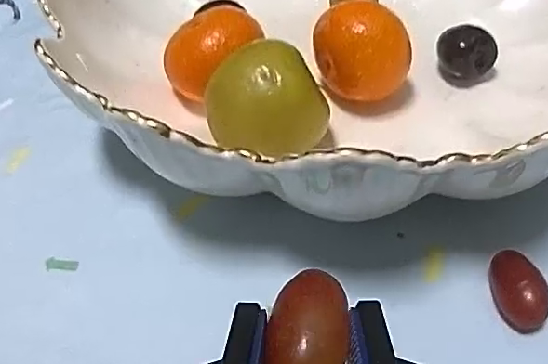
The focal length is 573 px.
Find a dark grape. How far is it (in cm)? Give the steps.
Position in the image: (466, 54)
Endpoints: (464, 23), (469, 86)
Size in pixels = sqrt((469 - 464)^2 + (86 - 23)^2) = 63 px
True size ≈ 2.9 cm
Depth = focal length * true size / size in pixels = 573 * 2.9 / 63 = 26.4 cm
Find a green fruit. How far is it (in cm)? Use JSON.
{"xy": [266, 94], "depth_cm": 20.2}
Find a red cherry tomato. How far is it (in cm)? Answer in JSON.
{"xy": [307, 330], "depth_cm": 11.0}
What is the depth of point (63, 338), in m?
0.187
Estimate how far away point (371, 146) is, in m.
0.235
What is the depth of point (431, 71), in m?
0.267
